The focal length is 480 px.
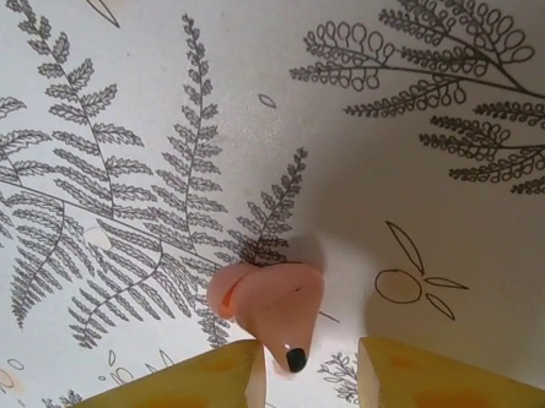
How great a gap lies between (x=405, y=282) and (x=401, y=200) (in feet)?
0.06

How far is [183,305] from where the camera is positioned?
113 millimetres

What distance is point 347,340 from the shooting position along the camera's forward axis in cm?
9.9

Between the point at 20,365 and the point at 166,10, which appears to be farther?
the point at 20,365

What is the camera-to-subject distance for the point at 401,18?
64 mm

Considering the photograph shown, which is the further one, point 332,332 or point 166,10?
point 332,332

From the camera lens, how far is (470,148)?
0.07m

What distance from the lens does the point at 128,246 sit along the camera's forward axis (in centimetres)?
11.0

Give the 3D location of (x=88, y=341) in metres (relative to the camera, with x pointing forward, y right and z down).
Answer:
(0.136, -0.050, 0.037)

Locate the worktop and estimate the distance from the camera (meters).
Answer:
[498,251], 0.076 meters

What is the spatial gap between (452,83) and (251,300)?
5.1 cm

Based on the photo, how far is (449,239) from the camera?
0.08m

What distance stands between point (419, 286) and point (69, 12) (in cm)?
7.9

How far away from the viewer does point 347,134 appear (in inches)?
2.99

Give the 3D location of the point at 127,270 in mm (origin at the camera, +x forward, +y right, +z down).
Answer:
(114, -34, 15)

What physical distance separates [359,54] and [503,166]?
0.03 meters

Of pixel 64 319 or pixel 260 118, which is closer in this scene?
pixel 260 118

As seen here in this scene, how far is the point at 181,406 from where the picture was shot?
0.07 m
